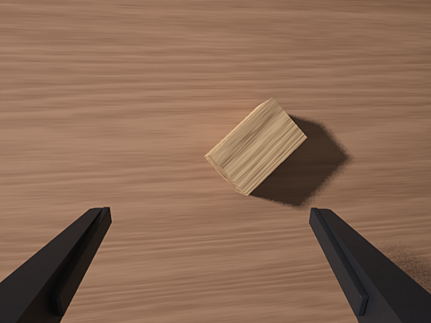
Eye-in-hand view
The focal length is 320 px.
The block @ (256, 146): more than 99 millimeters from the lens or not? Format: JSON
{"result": true}
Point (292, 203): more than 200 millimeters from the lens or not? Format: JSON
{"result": true}
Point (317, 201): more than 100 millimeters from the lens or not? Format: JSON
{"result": true}
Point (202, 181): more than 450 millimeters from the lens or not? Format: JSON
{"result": false}
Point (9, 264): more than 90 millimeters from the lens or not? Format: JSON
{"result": true}
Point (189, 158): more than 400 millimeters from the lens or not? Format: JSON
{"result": false}
